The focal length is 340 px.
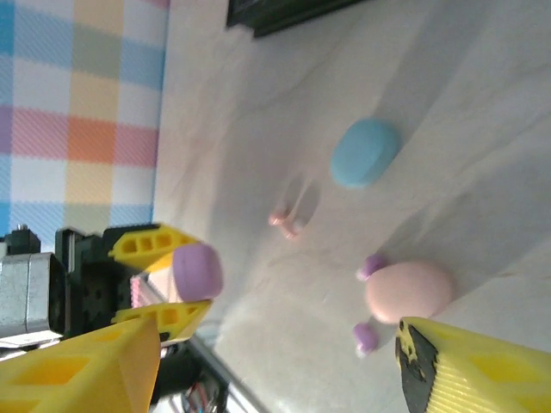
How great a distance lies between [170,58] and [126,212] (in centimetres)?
34.3

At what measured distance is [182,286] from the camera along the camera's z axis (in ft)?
0.747

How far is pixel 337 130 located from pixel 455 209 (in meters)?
0.130

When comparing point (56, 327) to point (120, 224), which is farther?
point (120, 224)

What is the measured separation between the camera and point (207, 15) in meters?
0.545

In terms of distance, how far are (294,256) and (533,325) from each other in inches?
8.36

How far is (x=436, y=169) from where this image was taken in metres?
0.242

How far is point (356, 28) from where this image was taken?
30.2 centimetres

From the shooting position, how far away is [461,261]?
0.747ft

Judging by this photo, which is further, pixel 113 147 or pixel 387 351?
pixel 113 147

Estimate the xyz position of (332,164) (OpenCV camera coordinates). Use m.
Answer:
(0.052, -0.037, 0.290)

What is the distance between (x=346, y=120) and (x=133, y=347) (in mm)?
277

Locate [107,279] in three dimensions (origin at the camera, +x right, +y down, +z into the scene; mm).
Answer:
(-125, 55, 257)

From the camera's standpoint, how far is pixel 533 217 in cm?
19.7

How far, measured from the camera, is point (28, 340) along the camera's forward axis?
17.7 cm

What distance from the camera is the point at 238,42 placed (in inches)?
18.25

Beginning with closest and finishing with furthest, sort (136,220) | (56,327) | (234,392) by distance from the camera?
(56,327)
(234,392)
(136,220)
